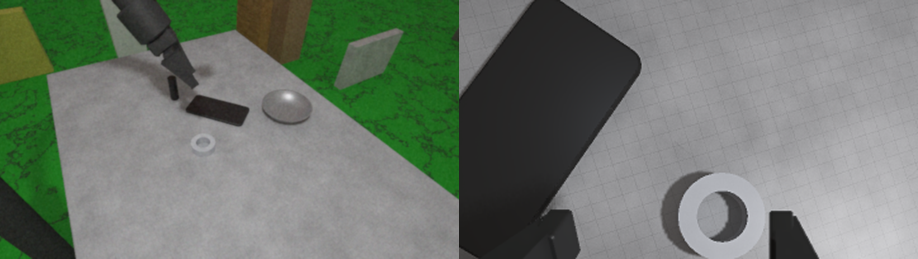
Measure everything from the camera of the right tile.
**Work out how far left or right the roll of tape is from the claw. Give it in cm.**
From here, 1.9 centimeters to the right.

**How far away is the phone from the hand's fingertips? Give it in cm.**
Approximately 18.7 centimeters.

**How far must the end effector move forward until its tips are level with the roll of tape? Give it in cm.**
About 12.9 centimeters along the axis.

